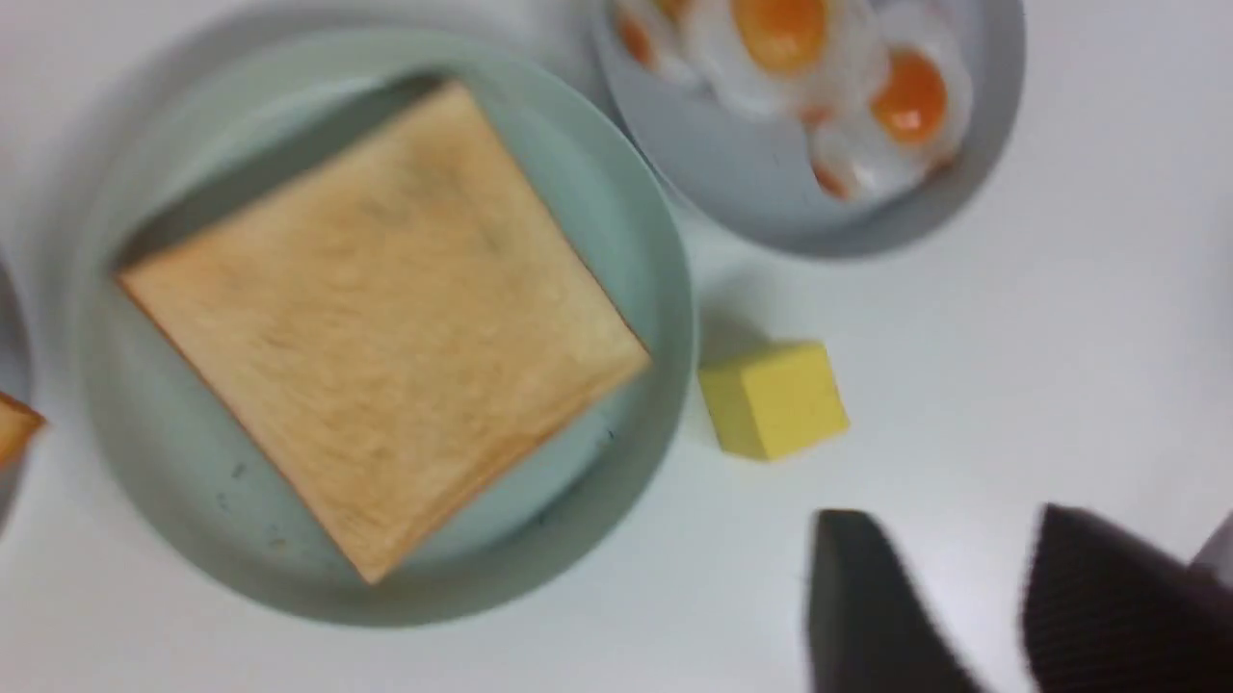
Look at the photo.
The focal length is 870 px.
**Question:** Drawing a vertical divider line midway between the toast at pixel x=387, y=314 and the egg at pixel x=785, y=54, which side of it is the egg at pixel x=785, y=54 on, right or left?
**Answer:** Right

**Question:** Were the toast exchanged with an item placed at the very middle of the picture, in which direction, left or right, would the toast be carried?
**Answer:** Right

